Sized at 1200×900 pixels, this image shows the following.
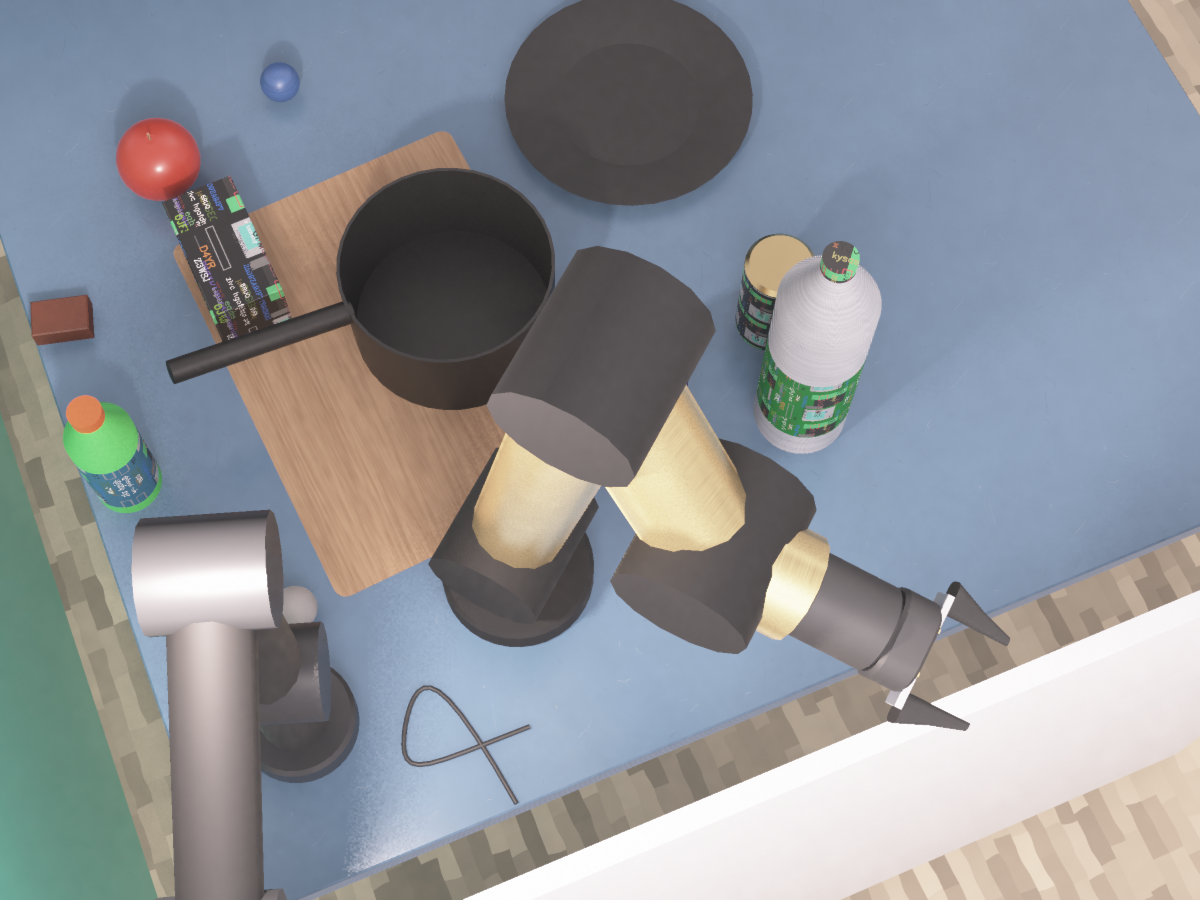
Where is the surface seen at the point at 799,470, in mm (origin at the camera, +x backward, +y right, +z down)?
(-1745, 188, 19)

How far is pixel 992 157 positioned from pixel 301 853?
0.956 metres

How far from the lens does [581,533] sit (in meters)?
1.596

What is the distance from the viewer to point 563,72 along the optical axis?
190.2cm

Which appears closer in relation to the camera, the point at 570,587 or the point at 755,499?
the point at 755,499

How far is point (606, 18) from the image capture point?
75.53 inches

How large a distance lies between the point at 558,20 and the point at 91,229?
1.698 feet

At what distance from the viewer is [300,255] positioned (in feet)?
5.992

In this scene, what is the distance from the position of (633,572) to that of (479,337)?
1.909ft

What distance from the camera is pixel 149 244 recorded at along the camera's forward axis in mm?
1831

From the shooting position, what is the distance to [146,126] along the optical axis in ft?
5.896

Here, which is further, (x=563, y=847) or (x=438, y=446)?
(x=563, y=847)

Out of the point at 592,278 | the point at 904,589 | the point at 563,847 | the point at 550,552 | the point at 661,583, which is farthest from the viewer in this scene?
the point at 563,847

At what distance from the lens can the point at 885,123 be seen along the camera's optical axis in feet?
6.192

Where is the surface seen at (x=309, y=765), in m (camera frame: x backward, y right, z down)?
(-1.603, -0.251, 0.272)

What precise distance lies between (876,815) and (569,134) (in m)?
0.746

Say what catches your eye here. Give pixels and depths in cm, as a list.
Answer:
- bottle [816,349]: 154.0 cm

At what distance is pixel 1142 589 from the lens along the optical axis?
2685mm
